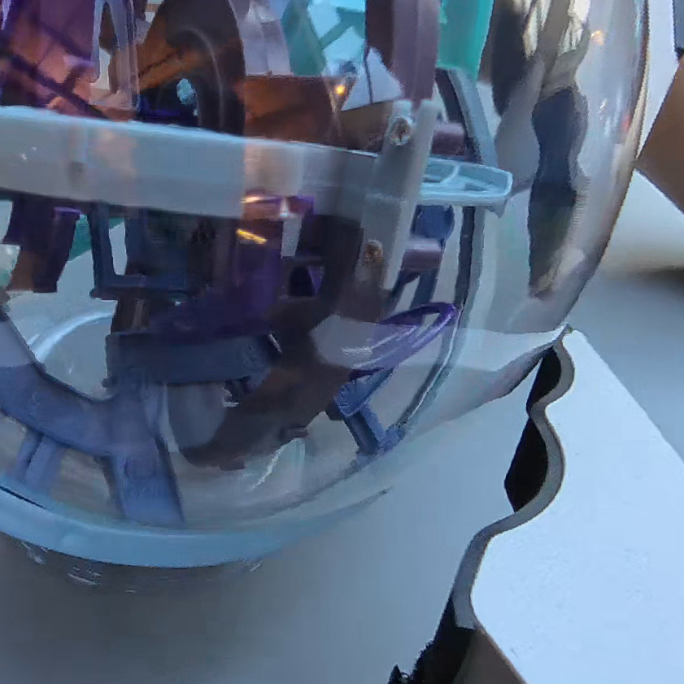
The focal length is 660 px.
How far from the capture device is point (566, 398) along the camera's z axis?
11.1 cm

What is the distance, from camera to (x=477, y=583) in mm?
77

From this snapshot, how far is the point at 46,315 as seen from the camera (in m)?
0.08

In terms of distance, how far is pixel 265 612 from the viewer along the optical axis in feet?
0.59

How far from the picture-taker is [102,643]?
15.7cm

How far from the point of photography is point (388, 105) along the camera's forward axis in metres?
0.09

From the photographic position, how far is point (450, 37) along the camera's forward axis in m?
0.09
